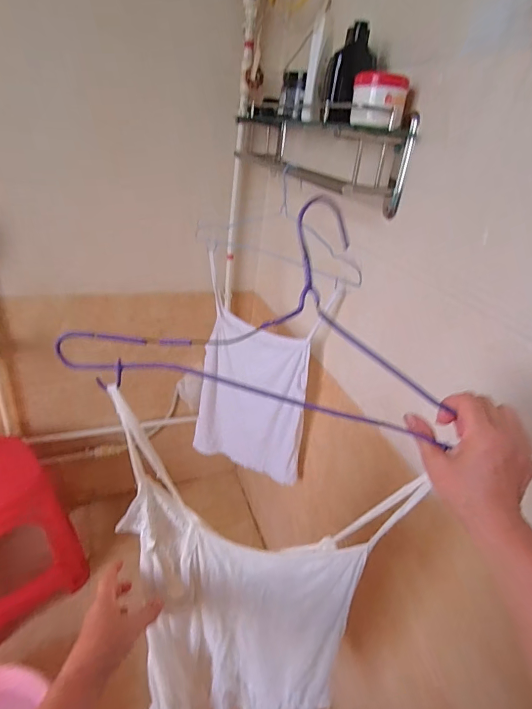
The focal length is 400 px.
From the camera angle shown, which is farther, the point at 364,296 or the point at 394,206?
the point at 364,296

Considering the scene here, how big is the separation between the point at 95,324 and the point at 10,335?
8.84 inches

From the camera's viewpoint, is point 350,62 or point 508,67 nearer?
point 508,67

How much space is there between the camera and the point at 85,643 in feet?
1.188

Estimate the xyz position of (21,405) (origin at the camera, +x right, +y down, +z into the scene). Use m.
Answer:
(-0.753, 0.157, 1.224)

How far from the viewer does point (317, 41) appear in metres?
0.683

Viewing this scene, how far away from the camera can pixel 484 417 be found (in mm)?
321

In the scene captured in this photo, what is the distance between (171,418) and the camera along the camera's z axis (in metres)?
1.441

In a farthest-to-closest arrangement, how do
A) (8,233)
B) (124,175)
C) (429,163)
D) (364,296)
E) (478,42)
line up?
(124,175) → (8,233) → (364,296) → (429,163) → (478,42)

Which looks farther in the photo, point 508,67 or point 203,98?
point 203,98

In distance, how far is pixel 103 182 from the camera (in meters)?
1.125

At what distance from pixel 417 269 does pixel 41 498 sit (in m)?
1.140

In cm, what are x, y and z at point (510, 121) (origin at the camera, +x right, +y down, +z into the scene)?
(29.7, -28.4, 48.3)

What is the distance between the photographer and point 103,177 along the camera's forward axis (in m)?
1.121

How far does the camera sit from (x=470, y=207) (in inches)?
21.58

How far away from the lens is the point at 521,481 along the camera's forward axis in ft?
1.029

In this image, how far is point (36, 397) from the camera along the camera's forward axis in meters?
1.247

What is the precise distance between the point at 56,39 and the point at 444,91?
906 mm

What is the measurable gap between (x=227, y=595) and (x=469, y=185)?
0.626 metres

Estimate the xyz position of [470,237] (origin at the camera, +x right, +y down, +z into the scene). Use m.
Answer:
(0.285, -0.163, 0.554)

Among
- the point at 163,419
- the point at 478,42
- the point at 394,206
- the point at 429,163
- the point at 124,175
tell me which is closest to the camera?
the point at 478,42

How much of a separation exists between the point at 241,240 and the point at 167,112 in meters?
0.399

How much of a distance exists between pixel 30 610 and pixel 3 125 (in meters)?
1.285
